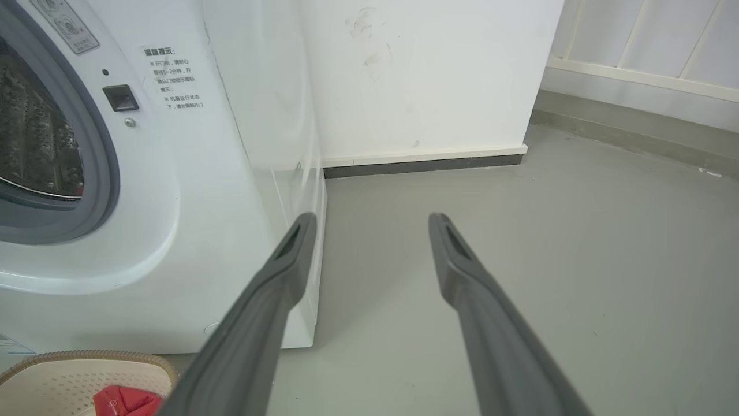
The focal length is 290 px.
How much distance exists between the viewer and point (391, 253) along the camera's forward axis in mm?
730

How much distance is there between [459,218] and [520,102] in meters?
0.408

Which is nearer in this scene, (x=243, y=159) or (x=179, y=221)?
(x=243, y=159)

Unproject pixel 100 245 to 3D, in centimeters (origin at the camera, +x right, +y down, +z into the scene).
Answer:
(-34.7, 5.4, 36.1)

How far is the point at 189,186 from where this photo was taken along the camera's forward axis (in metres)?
0.286

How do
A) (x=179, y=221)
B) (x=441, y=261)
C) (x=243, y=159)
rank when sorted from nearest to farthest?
(x=441, y=261)
(x=243, y=159)
(x=179, y=221)

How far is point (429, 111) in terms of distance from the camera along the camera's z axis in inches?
34.35

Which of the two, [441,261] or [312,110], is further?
[312,110]

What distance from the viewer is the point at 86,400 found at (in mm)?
449

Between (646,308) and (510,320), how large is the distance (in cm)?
77.0

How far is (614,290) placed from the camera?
61.1 cm

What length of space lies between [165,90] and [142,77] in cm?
1.7

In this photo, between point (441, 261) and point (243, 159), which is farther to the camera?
point (243, 159)

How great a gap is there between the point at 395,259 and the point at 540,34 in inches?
27.94

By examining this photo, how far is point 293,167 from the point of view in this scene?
46.1cm

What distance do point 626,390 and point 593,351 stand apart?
0.243 ft

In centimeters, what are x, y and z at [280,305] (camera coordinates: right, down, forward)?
(-2.4, 2.8, 7.8)

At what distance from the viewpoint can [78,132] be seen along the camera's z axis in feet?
0.859

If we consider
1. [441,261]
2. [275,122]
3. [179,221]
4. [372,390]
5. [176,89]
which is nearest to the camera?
[441,261]

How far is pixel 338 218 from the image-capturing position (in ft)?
2.786

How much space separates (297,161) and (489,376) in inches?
18.78

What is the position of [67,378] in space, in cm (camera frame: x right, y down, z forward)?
(-47.3, 27.6, 41.9)

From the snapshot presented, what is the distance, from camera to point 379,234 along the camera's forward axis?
2.580 feet
